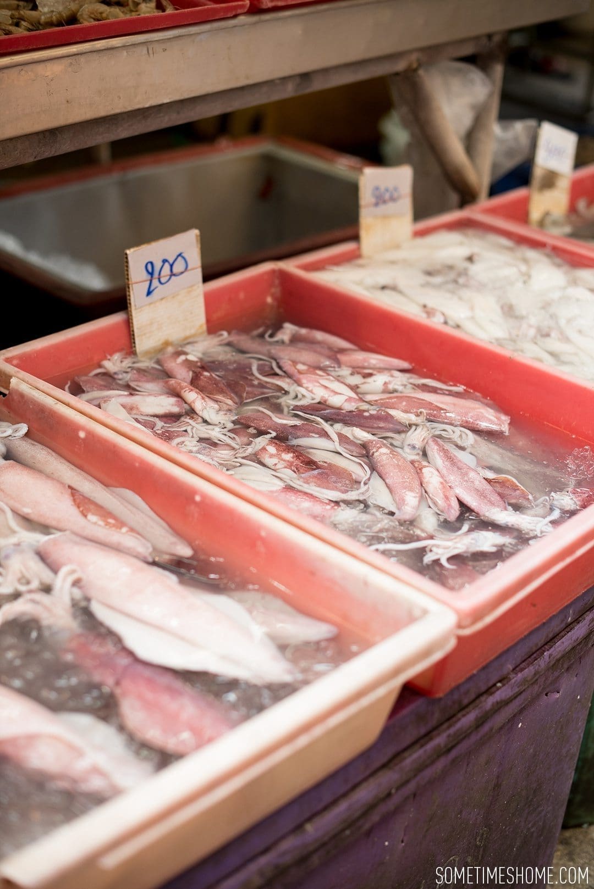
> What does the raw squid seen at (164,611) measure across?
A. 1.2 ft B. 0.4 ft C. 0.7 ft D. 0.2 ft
D.
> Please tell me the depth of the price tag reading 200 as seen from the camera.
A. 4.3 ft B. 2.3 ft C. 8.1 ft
A.
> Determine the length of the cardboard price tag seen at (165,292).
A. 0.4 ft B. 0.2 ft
A.
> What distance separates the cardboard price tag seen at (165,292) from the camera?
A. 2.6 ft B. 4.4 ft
B.
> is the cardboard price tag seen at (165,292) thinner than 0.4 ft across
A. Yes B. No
A.
